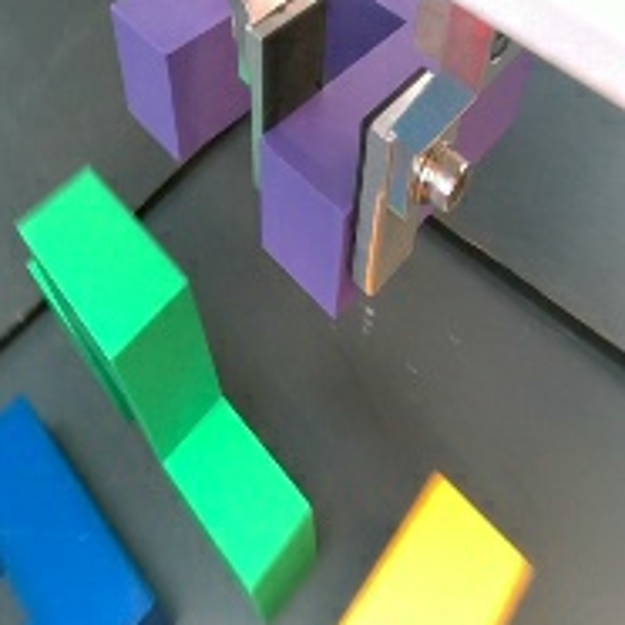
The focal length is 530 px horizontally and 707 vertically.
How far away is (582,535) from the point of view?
8.76 inches

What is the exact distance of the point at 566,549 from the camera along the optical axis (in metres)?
0.22

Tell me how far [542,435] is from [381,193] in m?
0.16

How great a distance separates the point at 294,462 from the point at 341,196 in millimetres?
130

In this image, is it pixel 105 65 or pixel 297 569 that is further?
pixel 105 65

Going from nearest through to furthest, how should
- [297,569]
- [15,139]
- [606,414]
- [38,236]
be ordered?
1. [38,236]
2. [297,569]
3. [606,414]
4. [15,139]

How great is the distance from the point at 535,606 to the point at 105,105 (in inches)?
11.33

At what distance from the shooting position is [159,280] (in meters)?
0.16

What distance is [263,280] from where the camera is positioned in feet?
0.95

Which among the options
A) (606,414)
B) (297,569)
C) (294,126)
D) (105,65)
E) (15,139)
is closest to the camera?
(294,126)

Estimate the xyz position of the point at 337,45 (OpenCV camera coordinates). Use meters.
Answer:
(0.010, -0.081, 0.212)

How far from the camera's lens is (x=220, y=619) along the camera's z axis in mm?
213

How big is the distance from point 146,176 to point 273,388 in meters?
0.13

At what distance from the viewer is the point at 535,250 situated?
0.27 m

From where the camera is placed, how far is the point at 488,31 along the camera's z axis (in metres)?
0.10

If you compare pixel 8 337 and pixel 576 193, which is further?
pixel 8 337

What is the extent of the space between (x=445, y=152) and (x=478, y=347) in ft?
0.53

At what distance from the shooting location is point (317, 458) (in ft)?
0.80

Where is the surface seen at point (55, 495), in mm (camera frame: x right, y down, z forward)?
(-104, 56, 208)

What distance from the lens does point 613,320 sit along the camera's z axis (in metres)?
0.25

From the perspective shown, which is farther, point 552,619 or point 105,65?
point 105,65

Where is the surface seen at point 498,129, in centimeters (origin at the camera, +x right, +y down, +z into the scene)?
(7.1, -5.2, 20.1)

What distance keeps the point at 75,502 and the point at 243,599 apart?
7.4 cm
